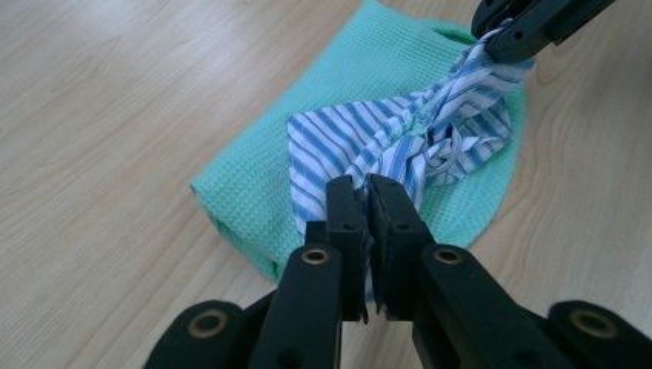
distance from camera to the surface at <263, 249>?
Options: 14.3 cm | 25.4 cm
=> 14.3 cm
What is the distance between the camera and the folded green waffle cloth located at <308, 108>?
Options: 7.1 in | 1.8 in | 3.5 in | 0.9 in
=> 7.1 in
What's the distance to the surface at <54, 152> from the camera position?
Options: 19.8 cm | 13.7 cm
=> 19.8 cm
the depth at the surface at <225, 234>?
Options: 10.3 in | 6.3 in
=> 6.3 in
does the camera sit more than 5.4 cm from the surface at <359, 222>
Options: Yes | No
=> Yes
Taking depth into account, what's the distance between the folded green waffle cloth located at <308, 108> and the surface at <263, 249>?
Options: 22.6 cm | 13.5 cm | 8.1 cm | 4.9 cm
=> 8.1 cm
